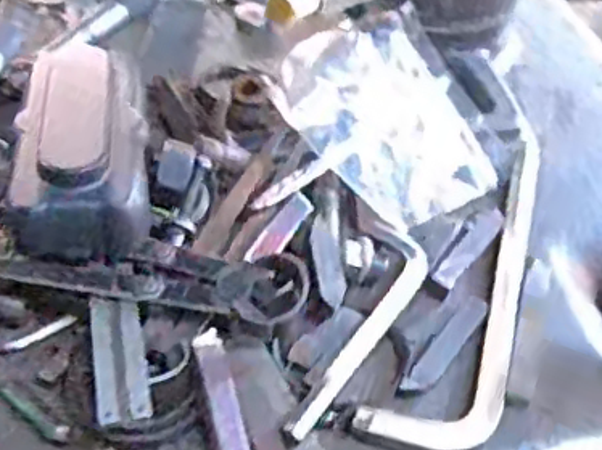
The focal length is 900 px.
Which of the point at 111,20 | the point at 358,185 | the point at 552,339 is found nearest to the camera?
the point at 552,339

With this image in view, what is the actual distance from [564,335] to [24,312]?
0.663 ft

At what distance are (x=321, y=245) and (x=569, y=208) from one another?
0.14 metres

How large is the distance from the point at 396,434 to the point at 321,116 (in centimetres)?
15.4

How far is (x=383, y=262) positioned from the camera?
1.182 ft

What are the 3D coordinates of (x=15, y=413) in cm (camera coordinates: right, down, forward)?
(-9.6, 6.4, 30.5)

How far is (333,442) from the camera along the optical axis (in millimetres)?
303

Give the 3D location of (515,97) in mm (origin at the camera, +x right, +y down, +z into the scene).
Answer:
(108, -65, 456)

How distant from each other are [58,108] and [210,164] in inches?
2.42

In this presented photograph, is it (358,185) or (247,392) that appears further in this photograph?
(358,185)

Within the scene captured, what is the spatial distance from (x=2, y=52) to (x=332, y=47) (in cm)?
15.2

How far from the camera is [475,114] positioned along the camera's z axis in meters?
0.42

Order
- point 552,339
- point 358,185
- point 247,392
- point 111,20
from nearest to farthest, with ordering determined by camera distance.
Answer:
1. point 247,392
2. point 552,339
3. point 358,185
4. point 111,20

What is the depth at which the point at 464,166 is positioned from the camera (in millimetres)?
407

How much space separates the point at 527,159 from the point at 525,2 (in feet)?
0.53

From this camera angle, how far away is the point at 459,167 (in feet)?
1.33

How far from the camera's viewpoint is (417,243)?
1.181ft

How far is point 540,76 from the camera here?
1.572ft

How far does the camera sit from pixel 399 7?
427 mm

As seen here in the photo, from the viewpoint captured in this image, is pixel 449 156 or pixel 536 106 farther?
pixel 536 106

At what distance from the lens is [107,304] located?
311mm

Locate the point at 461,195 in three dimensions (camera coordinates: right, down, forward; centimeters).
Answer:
(7.0, -1.3, 39.7)

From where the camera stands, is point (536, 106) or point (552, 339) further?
point (536, 106)
